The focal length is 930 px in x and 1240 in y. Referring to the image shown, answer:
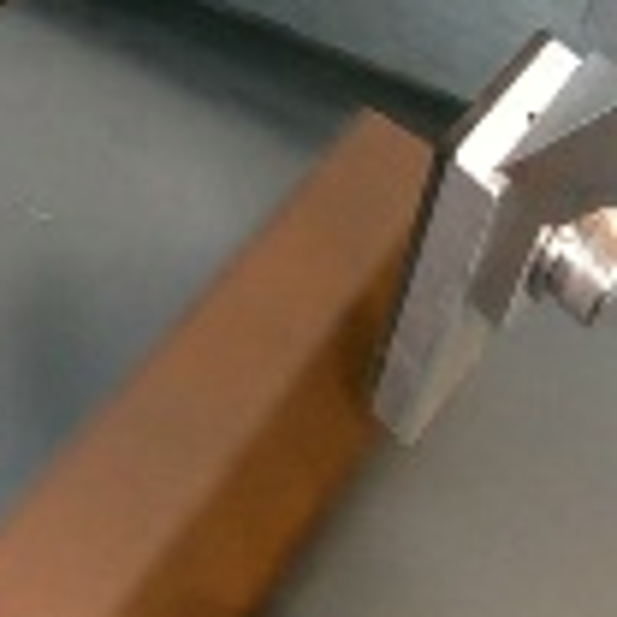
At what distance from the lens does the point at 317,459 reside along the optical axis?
0.138 meters

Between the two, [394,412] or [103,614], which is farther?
[394,412]

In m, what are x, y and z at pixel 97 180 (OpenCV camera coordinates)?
(-0.043, -0.020, 0.189)

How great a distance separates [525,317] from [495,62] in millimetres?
41

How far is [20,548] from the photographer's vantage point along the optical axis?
109 millimetres

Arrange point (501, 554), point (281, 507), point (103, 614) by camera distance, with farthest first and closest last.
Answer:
point (501, 554), point (281, 507), point (103, 614)

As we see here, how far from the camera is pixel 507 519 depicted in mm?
160

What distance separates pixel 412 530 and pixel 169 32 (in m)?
0.111

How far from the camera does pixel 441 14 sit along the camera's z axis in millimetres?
200

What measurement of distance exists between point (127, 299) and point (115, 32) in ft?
0.215

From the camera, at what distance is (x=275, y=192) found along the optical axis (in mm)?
194

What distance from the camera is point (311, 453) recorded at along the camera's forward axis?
136mm

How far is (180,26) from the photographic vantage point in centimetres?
21.9

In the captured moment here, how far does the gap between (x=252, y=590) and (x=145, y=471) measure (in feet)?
0.072

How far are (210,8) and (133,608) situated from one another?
130 mm

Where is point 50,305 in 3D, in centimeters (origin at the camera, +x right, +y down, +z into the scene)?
(-4.8, 0.0, 17.0)

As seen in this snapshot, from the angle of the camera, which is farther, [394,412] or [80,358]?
[80,358]

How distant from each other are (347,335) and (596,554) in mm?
52

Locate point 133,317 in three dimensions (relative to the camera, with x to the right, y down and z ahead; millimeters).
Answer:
(-33, 1, 171)

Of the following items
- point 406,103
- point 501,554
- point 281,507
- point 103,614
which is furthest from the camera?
point 406,103

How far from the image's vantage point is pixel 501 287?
124mm

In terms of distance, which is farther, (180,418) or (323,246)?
(323,246)

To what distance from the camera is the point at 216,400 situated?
126mm
